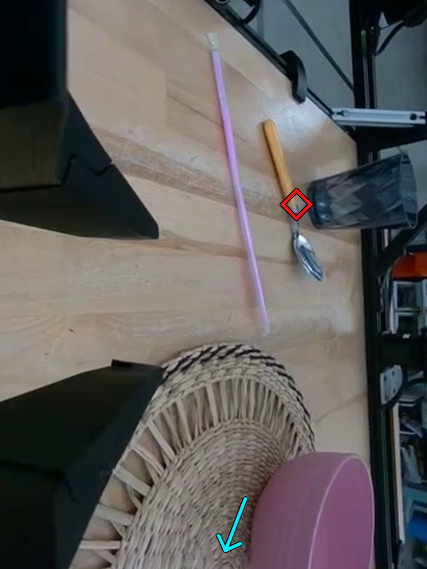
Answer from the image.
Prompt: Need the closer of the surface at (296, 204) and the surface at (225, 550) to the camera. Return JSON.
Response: {"answer": "surface at (225, 550)"}

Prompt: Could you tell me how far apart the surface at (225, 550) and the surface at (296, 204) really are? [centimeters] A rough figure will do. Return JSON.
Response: {"answer_cm": 35}

